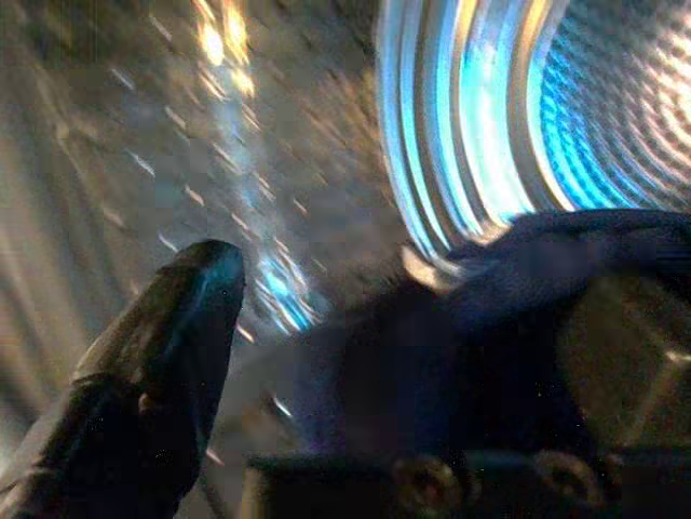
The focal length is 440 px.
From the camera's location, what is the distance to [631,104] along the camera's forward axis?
0.380 m

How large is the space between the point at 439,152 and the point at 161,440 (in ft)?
1.383

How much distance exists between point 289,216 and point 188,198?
95 millimetres

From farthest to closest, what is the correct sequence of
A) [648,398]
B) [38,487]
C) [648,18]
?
[648,18], [648,398], [38,487]

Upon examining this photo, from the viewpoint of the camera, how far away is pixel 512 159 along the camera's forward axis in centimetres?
42.6

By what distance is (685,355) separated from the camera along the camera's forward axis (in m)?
0.067

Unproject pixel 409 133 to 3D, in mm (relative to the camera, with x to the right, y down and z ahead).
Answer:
(64, -122, 439)

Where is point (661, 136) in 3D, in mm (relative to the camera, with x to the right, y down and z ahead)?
(272, -101, 375)

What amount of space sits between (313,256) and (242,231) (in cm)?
7.4

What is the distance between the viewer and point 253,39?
1.187 feet

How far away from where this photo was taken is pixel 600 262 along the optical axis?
3.53 inches

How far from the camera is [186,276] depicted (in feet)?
0.245

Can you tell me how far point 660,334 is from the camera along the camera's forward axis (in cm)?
7.2

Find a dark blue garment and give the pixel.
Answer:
[519, 282]

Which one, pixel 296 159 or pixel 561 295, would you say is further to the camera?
pixel 296 159

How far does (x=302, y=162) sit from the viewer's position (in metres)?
0.410

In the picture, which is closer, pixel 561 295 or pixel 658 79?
pixel 561 295

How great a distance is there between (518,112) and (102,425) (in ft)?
1.434
